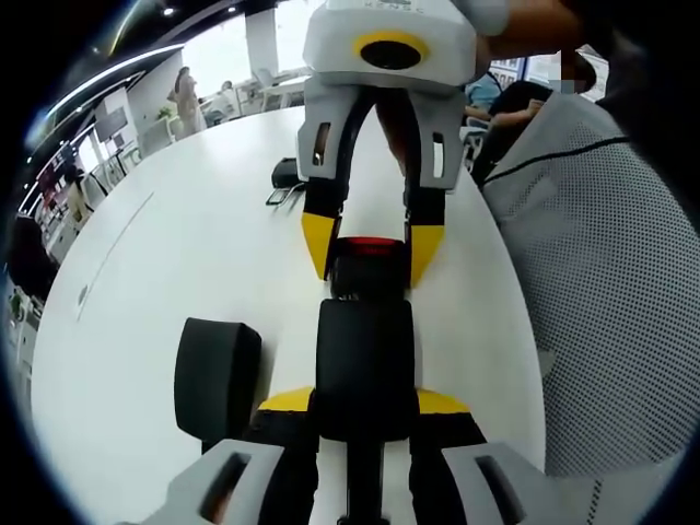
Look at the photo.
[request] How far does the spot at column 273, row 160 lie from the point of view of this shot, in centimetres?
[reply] Seen from the camera, the spot at column 273, row 160 lies at a depth of 29.6 cm.
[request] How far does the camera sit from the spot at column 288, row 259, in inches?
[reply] Looking through the camera, the spot at column 288, row 259 is about 7.2 in away.
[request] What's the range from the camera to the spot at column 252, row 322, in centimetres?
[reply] From the lens, the spot at column 252, row 322 is about 15.2 cm away.
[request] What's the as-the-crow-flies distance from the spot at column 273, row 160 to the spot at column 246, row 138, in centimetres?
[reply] A string stretched from the spot at column 273, row 160 to the spot at column 246, row 138 would measure 18.1 cm.
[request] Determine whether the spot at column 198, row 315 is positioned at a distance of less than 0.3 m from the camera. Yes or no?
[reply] Yes.
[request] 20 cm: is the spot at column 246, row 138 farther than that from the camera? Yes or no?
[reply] Yes.
